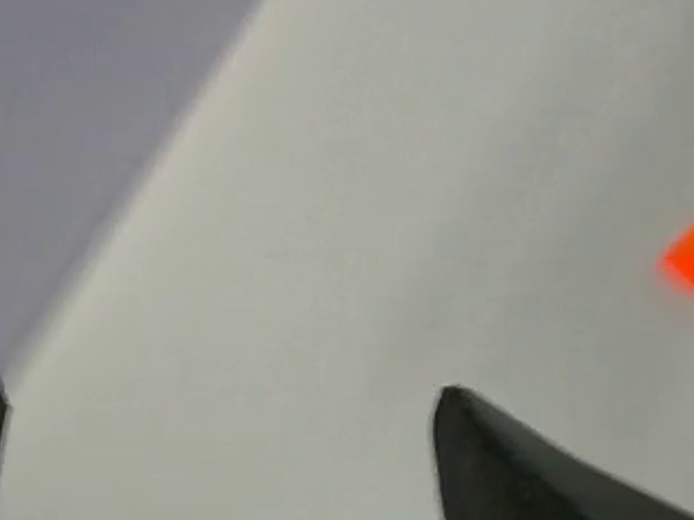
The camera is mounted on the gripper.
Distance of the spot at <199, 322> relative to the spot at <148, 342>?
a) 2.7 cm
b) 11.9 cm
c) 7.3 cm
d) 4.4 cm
d
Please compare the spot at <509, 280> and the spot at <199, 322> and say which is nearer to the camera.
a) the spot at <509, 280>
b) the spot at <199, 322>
a
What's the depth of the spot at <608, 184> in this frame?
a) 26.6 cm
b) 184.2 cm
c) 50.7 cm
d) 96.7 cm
c
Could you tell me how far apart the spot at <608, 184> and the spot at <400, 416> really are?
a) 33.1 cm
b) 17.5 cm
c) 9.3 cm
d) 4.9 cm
b
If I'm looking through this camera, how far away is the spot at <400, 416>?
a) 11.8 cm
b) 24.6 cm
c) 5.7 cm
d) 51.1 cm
d
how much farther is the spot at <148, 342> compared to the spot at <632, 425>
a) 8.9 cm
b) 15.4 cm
b
